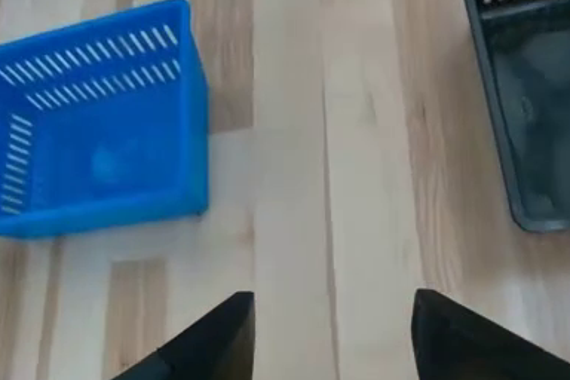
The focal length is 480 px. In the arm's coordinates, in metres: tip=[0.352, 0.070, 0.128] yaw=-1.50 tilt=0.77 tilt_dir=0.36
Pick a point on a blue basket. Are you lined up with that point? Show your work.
Blue basket: at (73, 153)
Where the gripper would land, going straight down: (385, 365)
Gap right in the image: about -0.193 m
Gap up in the image: about 0.140 m
Image right, in the arm's axes = (cos(yaw), sin(yaw)) = (cos(-1.50), sin(-1.50)) = (0.071, -0.997)
Image up, in the arm's axes = (-sin(yaw), cos(yaw)) = (0.997, 0.071)
Move = gap right * image right + gap up * image up = -0.193 * (0.071, -0.997) + 0.140 * (0.997, 0.071) = (0.126, 0.202) m
New position = tip + move = (0.352, 0.070) + (0.126, 0.202) = (0.478, 0.272) m
Length of the move = sqrt(0.126^2 + 0.202^2) = 0.238 m
Lined up (within 0.02 m)? 0.238 >= 0.02, so no
